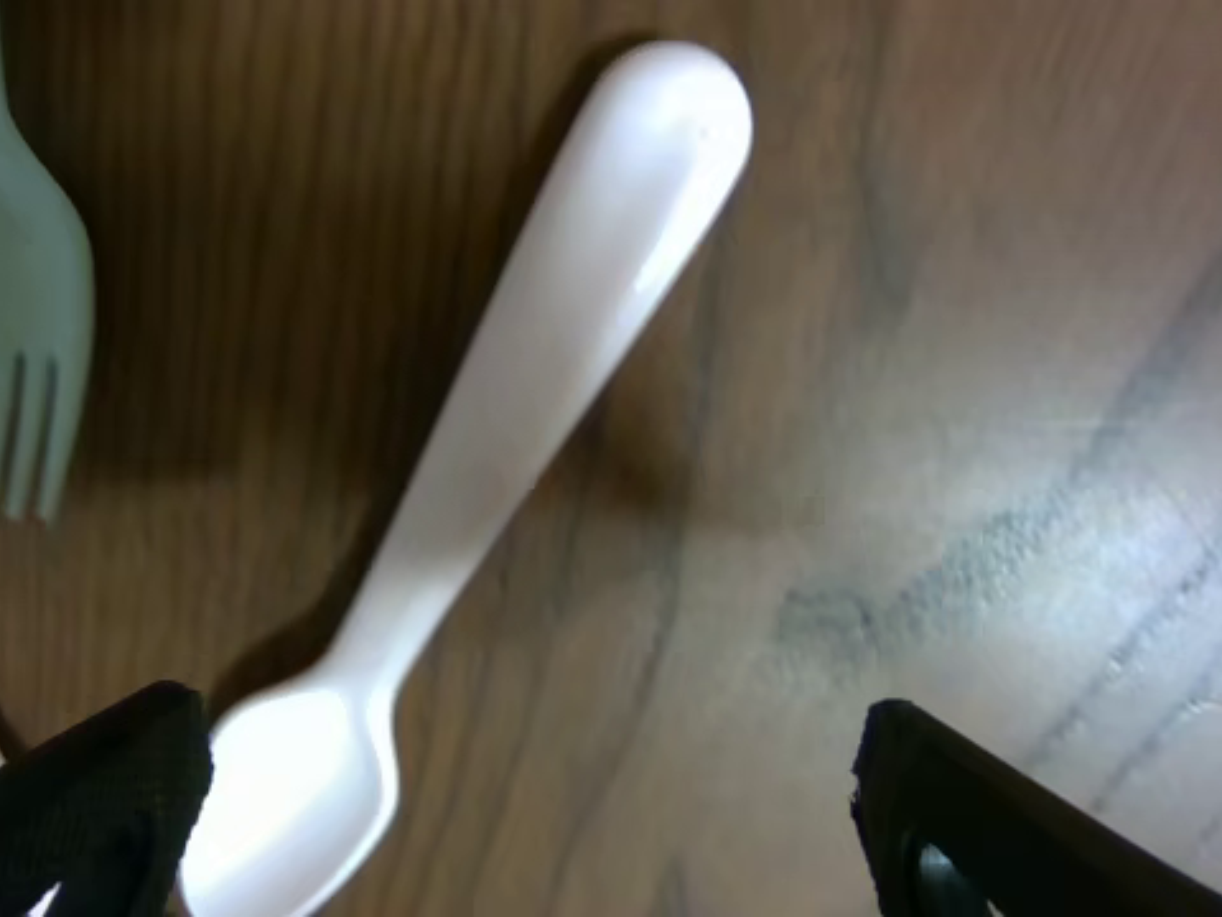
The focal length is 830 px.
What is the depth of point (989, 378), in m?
0.118
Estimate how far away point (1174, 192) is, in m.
0.109
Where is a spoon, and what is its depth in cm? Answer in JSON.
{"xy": [299, 806], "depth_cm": 14.7}
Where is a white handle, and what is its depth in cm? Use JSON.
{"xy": [655, 149], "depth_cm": 11.0}
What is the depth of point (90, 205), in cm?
12.3
